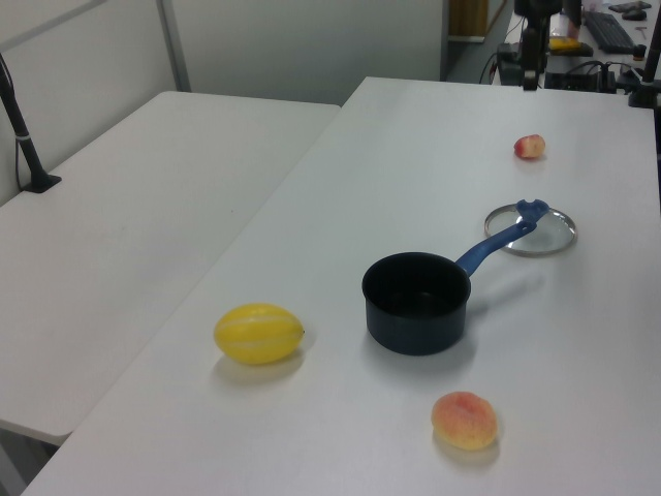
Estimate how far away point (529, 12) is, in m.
0.988
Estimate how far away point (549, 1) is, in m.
0.973
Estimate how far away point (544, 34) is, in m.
1.008
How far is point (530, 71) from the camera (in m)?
1.015
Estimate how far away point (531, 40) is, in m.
0.977
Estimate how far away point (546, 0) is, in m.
0.971
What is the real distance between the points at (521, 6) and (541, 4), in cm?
3.2
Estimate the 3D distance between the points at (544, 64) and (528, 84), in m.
0.099
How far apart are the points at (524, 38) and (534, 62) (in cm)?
4.0
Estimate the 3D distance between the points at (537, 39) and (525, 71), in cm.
6.3
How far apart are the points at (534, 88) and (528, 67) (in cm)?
4.6
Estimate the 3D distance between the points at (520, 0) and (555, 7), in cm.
5.5
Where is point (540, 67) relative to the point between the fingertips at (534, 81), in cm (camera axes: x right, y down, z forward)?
1.9, -3.1, 2.7
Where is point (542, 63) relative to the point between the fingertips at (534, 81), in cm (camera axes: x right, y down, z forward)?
2.1, -3.6, 2.2
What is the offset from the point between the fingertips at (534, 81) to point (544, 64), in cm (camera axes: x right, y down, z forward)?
2.5, -3.4, 2.1
